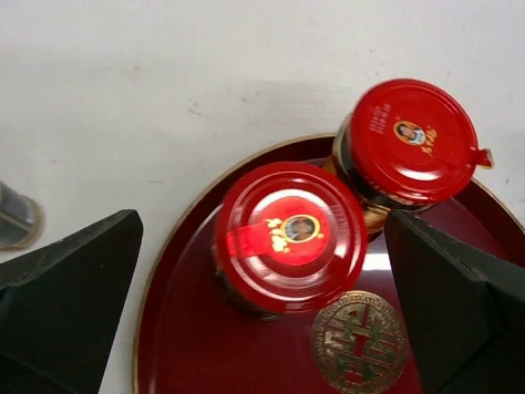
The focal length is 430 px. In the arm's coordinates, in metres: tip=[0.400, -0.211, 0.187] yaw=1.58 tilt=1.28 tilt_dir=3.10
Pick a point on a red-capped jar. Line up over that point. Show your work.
Red-capped jar: pixel (289, 244)
Spot straight below the gripper: (250, 242)
Error right in the image: about 0.016 m
Error up in the image: about 0.000 m
Image right, in the arm's axes = (cos(yaw), sin(yaw)) = (cos(1.58), sin(1.58)) = (-0.009, 1.000)
Image up, in the arm's axes = (-sin(yaw), cos(yaw)) = (-1.000, -0.009)
Move = error right * image right + error up * image up = 0.016 * (-0.009, 1.000) + 0.000 * (-1.000, -0.009) = (0.000, 0.016) m
Goal = tip + move = (0.400, -0.211) + (0.000, 0.016) = (0.400, -0.195) m
Length of the move = sqrt(0.000^2 + 0.016^2) = 0.016 m
Lined up before moving (within 0.02 m)? 0.016 < 0.02, so yes
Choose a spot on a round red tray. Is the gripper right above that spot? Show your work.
Round red tray: pixel (215, 367)
Spot straight below the gripper: (250, 242)
Error right in the image: about -0.004 m
Error up in the image: about -0.052 m
Image right, in the arm's axes = (cos(yaw), sin(yaw)) = (cos(1.58), sin(1.58)) = (-0.009, 1.000)
Image up, in the arm's axes = (-sin(yaw), cos(yaw)) = (-1.000, -0.009)
Move = error right * image right + error up * image up = -0.004 * (-0.009, 1.000) + (-0.052) * (-1.000, -0.009) = (0.052, -0.004) m
Goal = tip + move = (0.400, -0.211) + (0.052, -0.004) = (0.452, -0.215) m
Length of the move = sqrt(0.052^2 + (-0.004)^2) = 0.052 m
Lined up (within 0.02 m)? 0.052 >= 0.02, so no
